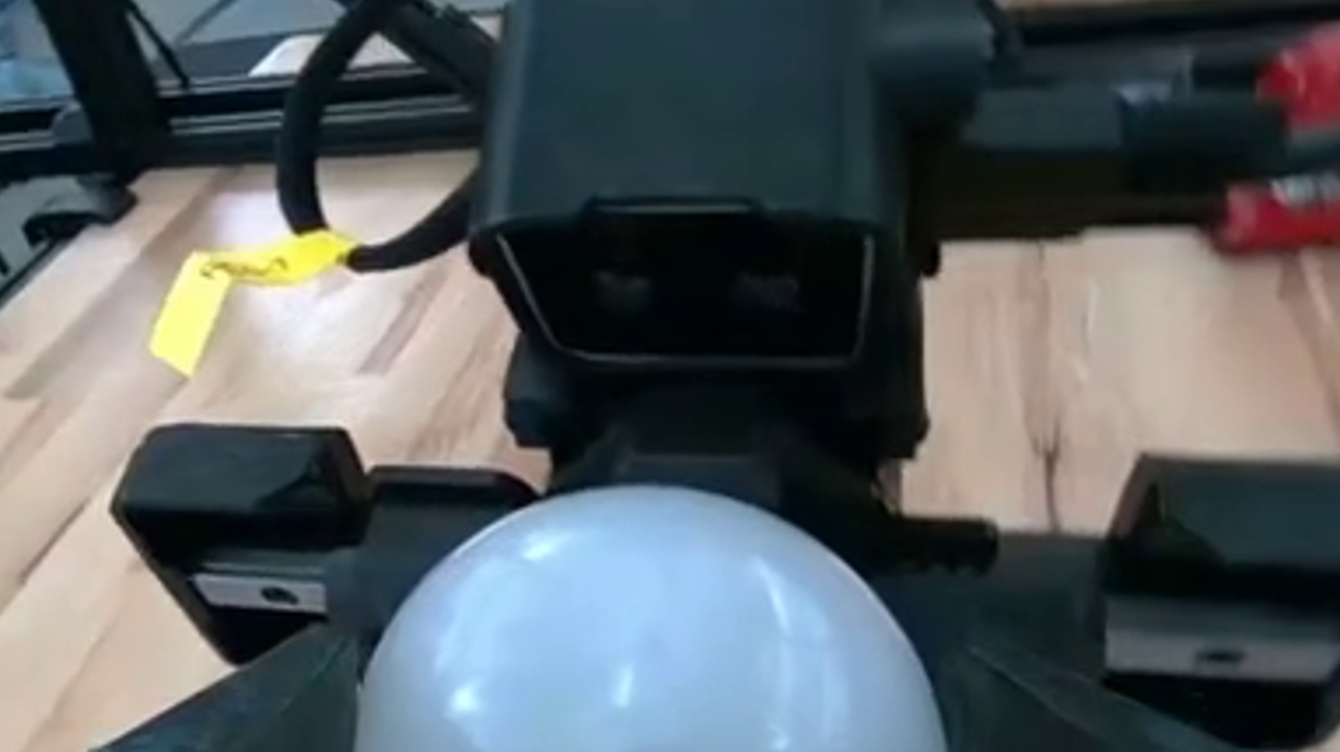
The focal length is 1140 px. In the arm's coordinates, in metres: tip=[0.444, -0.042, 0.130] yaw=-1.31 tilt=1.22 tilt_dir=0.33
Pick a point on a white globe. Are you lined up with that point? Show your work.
White globe: at (428, 725)
Spot straight below the gripper: (654, 678)
Gap right in the picture: about -0.020 m
Gap up in the picture: about -0.009 m
Picture right, in the arm's axes = (cos(yaw), sin(yaw)) = (cos(-1.31), sin(-1.31)) = (0.258, -0.966)
Picture up, in the arm's axes = (-sin(yaw), cos(yaw)) = (0.966, 0.258)
Move = gap right * picture right + gap up * picture up = -0.020 * (0.258, -0.966) + (-0.009) * (0.966, 0.258) = (-0.014, 0.017) m
Target = tip + move = (0.444, -0.042) + (-0.014, 0.017) = (0.430, -0.025) m
Length of the move = sqrt((-0.014)^2 + 0.017^2) = 0.022 m
Lined up (within 0.02 m)? 0.022 >= 0.02, so no
